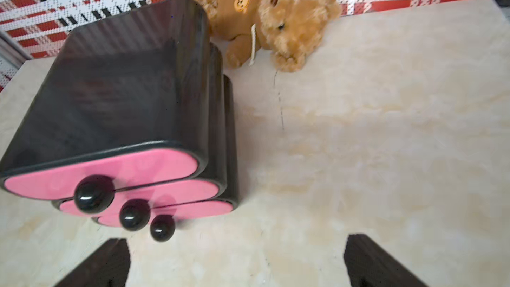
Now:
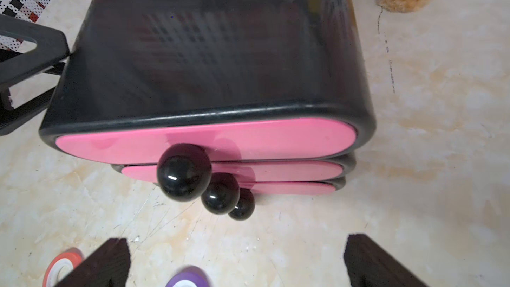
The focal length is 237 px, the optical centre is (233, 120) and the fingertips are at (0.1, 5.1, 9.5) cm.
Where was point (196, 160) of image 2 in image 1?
[101, 184]
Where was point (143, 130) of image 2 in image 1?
[66, 167]
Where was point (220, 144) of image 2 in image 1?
[116, 173]
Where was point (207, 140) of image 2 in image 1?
[107, 170]
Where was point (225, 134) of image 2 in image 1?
[116, 165]
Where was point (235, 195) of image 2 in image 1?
[147, 215]
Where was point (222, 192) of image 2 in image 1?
[135, 213]
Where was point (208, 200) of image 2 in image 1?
[124, 220]
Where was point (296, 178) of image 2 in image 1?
[191, 199]
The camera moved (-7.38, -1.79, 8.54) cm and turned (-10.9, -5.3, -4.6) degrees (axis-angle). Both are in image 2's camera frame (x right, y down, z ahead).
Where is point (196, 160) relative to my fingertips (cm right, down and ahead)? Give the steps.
Match in image 1: (101, 184)
Lens distortion: small
Corrected for the turn = (101, 184) rotated by (10.9, 5.3, 4.6) degrees = (129, 127)
Disparity in x = 129 - 196 = -67 px
Pixels from centre = 129 - 233 = -104 px
Depth = (focal length * move right - pixels from centre * move ahead) / disparity = (237 * (-7.38) - (-104) * 8.54) / (-67) = (-1749.06 - (-888.16)) / (-67) = -860.9 / (-67) = 12.8 cm
Right of the camera ≈ -2.0 cm
Down from the camera ≈ 2.0 cm
From the fingertips = (right, down, depth) - fingertips = (-2.0, 2.0, 12.8) - (0.1, 5.1, 9.5) = (-2.1, -3.1, 3.3) cm
Is that point where the fingertips would close? no
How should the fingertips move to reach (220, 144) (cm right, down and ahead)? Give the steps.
Match in image 1: (116, 173)
Lens distortion: small
Corrected for the turn = (116, 173) rotated by (10.9, 5.3, 4.6) degrees = (142, 118)
Disparity in x = 142 - 220 = -78 px
Pixels from centre = 142 - 233 = -91 px
Depth = (focal length * move right - pixels from centre * move ahead) / disparity = (237 * (-7.38) - (-91) * 8.54) / (-78) = (-1749.06 - (-777.14)) / (-78) = -971.92 / (-78) = 12.5 cm
Right of the camera = (x - centre x) * depth / focal length = (220 - 233) * 12.5 / 237 = -0.7 cm
Down from the camera = (y - centre y) * depth / focal length = (144 - 120) * 12.5 / 237 = 1.3 cm
From the fingertips = (right, down, depth) - fingertips = (-0.7, 1.3, 12.5) - (0.1, 5.1, 9.5) = (-0.8, -3.8, 3.0) cm
Is that point where the fingertips would close? no
